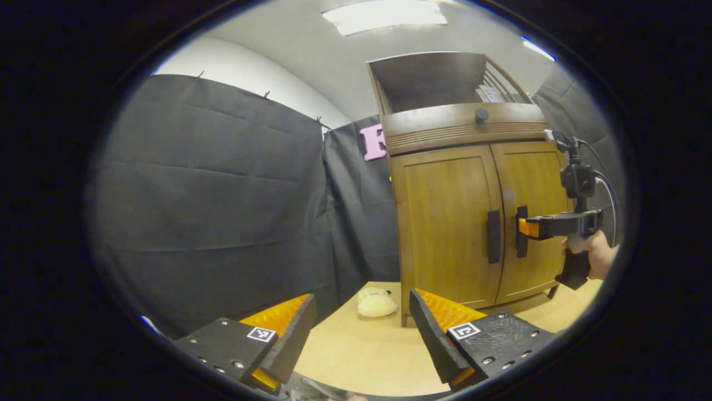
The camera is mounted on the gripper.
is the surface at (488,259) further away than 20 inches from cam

No.

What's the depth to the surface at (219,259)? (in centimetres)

41.5

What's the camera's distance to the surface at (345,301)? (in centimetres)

80.5

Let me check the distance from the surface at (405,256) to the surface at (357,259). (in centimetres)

55.0

